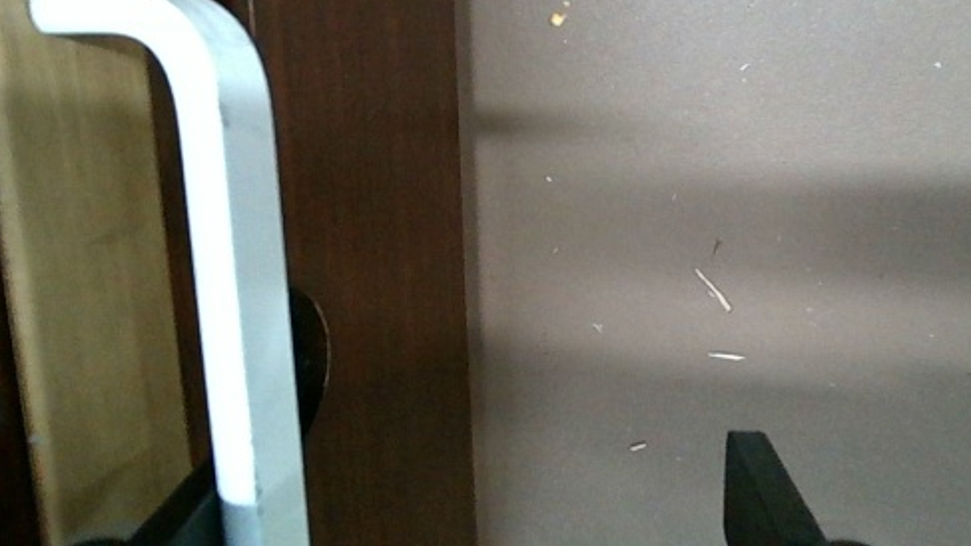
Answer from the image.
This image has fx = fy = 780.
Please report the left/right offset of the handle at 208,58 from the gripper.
Left by 38 millimetres
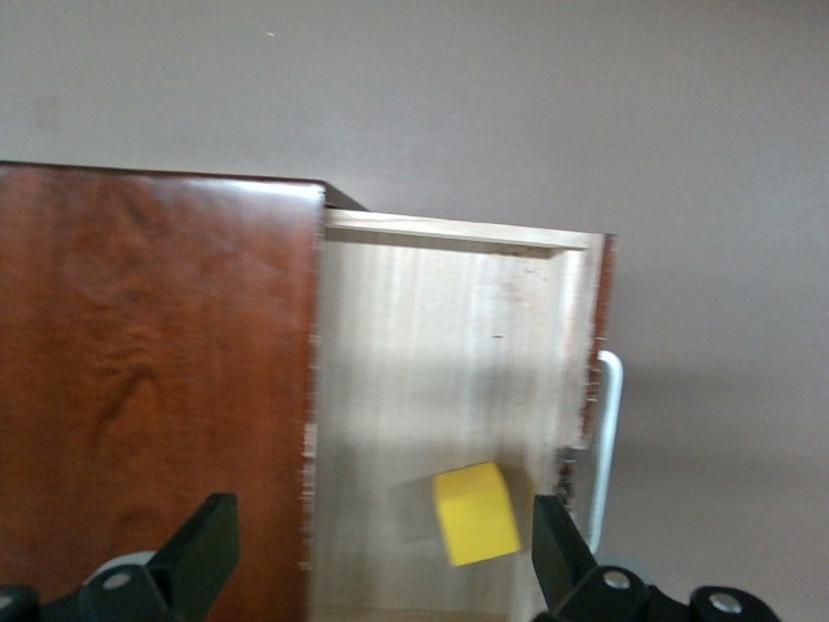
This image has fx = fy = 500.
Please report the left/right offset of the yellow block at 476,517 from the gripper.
Right by 50 millimetres
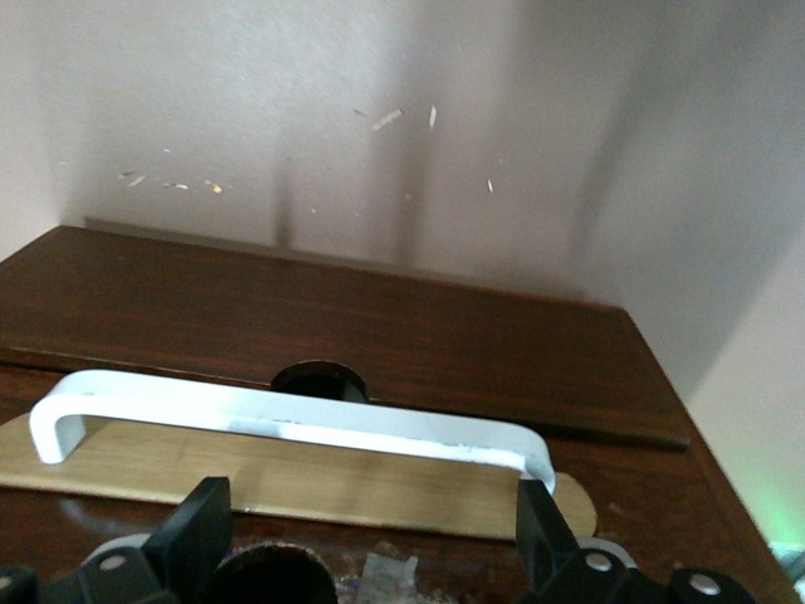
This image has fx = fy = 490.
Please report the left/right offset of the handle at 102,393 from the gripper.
Left by 80 millimetres
